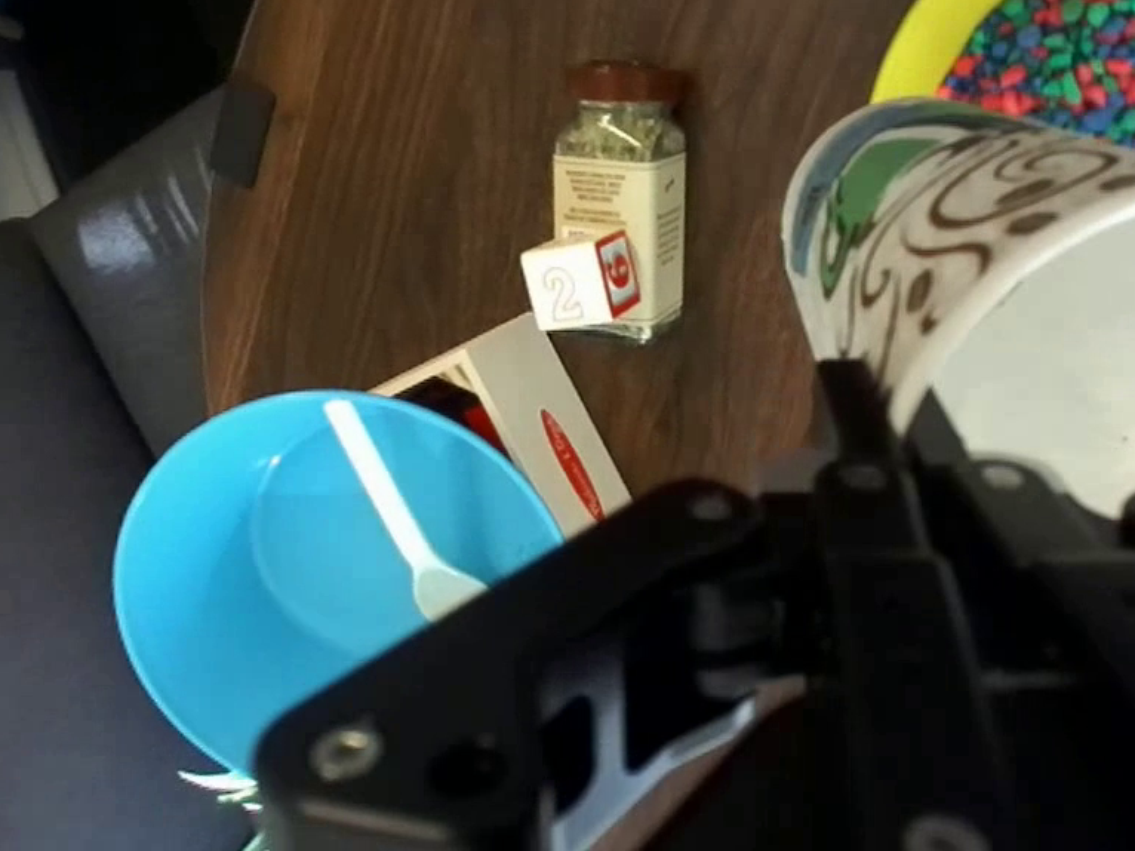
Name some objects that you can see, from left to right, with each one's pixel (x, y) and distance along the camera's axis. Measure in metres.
- blue bowl: [255, 571], 0.474 m
- white plastic spoon: [437, 587], 0.447 m
- glass spice jar: [620, 163], 0.406 m

